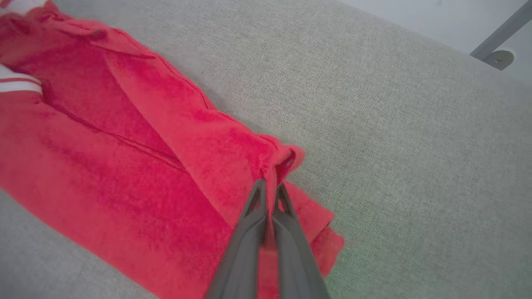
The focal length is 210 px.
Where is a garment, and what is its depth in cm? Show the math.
Location: (125, 166)
Edge pixels: (58, 230), (168, 64)
Span in the image = √((168 − 58)² + (230 − 64)²) = 199 px
True span ≈ 15.4 cm
Depth = focal length × true span / span in the image = 210 × 15.4 / 199 = 16.3 cm
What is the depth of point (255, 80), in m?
0.192
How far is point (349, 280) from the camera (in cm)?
14.4
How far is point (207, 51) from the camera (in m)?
0.201
